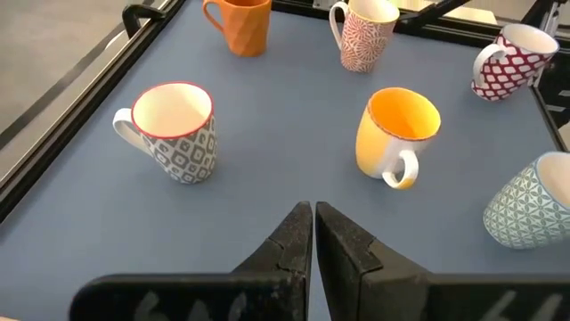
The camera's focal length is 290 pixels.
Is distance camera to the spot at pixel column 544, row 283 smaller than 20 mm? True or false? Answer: False
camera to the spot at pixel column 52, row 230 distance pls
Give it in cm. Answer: 32.9 cm
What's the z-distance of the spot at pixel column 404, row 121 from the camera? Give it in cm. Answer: 37.8 cm
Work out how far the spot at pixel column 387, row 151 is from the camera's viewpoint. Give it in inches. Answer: 13.1 in
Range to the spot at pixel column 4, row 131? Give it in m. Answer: 1.481 m
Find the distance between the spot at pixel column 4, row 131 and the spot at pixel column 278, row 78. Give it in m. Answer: 1.748 m
